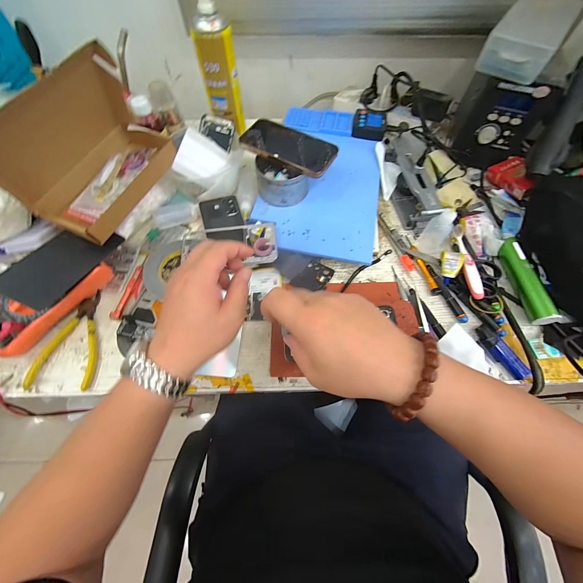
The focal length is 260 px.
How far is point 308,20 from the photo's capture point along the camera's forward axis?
0.566 metres

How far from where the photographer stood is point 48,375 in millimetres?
374

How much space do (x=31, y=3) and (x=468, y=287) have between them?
105.1 cm

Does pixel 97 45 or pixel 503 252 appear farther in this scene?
pixel 503 252

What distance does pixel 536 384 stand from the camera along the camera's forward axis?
14.30 inches

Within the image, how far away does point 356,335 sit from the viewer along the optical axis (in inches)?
8.42

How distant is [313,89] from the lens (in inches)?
26.71

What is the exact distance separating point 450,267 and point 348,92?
527 millimetres

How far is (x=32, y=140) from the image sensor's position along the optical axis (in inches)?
12.82

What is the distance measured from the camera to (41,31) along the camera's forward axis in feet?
1.935

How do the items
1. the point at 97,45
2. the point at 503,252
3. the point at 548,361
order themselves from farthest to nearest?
1. the point at 503,252
2. the point at 548,361
3. the point at 97,45

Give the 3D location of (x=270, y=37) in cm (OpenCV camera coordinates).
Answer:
(-4.7, -57.5, 58.5)

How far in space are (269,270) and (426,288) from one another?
10.34 inches

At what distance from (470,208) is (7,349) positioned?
2.578ft

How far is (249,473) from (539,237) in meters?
0.616

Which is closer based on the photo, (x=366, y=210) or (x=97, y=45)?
(x=97, y=45)

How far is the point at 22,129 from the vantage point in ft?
1.014

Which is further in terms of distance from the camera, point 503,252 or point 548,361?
point 503,252

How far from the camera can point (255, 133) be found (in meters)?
0.693

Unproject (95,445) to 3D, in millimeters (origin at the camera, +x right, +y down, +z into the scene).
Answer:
(-177, 138, 233)

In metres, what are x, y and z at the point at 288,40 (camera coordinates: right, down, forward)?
(-0.007, -0.578, 0.595)

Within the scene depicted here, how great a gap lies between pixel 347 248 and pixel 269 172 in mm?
201

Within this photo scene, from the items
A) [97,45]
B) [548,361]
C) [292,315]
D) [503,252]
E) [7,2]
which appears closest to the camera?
[292,315]
